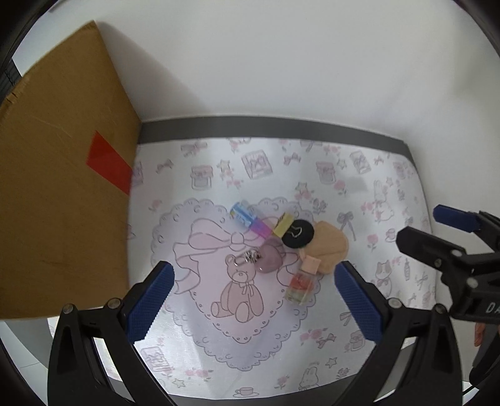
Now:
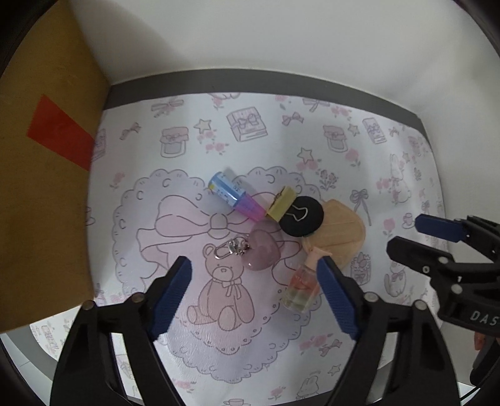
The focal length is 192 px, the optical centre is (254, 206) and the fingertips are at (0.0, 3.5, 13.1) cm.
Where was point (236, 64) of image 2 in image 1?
[247, 111]
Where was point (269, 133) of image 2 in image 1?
[274, 171]
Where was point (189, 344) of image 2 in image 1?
[210, 334]
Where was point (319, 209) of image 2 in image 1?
[310, 228]
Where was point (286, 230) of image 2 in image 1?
[286, 244]
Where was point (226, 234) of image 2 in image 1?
[243, 247]
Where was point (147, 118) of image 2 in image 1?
[178, 157]
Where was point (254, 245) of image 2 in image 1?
[263, 255]
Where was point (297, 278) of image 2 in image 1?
[296, 280]
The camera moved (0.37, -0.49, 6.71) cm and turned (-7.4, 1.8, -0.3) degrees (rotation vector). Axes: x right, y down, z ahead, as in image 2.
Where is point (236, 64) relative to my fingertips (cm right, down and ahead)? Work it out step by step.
In image 1: (247, 111)
Lens distortion: too large to triangulate
Depth by eye ≈ 20.6 cm
Right of the camera ≈ -2.4 cm
Down from the camera ≈ -19.2 cm
Offset = (right, down, depth) - fingertips = (-2.4, -19.2, 20.6) - (0.0, 3.5, 13.1) = (-2.4, -22.7, 7.5) cm
Would the fingertips close on that exact spot? no
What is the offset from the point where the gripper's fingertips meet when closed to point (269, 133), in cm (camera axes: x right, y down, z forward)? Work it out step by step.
In image 1: (274, 171)
Lens distortion: too large to triangulate
Depth by eye ≈ 20.0 cm
Right of the camera ≈ 1.7 cm
Down from the camera ≈ -8.0 cm
Offset = (right, down, depth) - fingertips = (1.7, -8.0, 20.0) - (0.0, 3.5, 13.1) = (1.7, -11.5, 6.9) cm
Would the fingertips close on that exact spot? no
